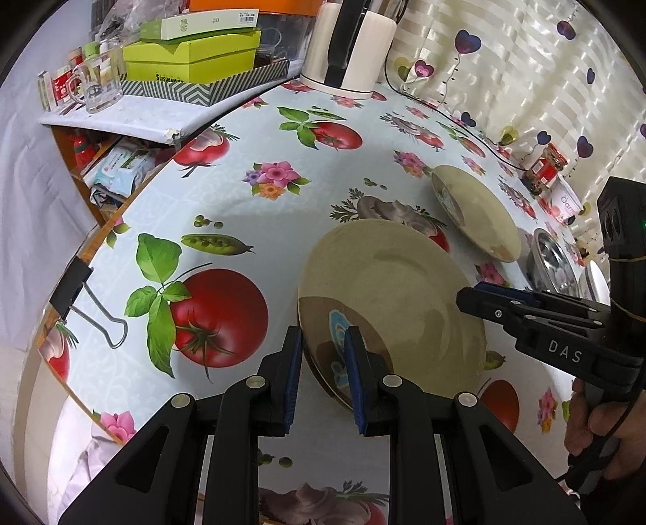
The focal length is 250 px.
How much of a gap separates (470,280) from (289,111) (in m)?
0.305

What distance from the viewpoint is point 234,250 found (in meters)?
0.173

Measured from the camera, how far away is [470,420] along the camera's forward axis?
0.173 feet

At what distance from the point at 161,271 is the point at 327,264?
11.8 centimetres

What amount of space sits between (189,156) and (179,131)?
77mm

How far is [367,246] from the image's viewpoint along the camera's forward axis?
16.4cm

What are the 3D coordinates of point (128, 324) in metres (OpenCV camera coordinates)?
(-0.131, 0.036, 0.129)

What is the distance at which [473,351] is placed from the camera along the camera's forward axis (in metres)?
0.150

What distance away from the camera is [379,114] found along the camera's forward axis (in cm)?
34.8

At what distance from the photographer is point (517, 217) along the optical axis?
1.023 ft

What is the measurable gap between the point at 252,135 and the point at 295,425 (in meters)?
0.280

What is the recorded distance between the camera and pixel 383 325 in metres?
0.149

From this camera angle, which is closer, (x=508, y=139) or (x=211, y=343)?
(x=211, y=343)

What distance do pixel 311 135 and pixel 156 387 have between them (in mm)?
291

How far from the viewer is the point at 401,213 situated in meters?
0.230

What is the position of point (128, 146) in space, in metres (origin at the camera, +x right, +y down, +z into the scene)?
(-0.557, -0.359, 0.486)

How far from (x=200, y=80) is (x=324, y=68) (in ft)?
0.664

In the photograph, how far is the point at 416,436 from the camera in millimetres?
51

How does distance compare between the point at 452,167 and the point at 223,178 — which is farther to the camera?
the point at 452,167

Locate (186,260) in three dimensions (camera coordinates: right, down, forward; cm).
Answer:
(-9.7, -0.8, 16.0)

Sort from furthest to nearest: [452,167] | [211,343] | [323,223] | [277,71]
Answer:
[277,71] → [452,167] → [323,223] → [211,343]

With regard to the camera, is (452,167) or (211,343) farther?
(452,167)

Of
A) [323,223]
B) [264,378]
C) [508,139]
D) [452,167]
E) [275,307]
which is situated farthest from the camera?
[508,139]
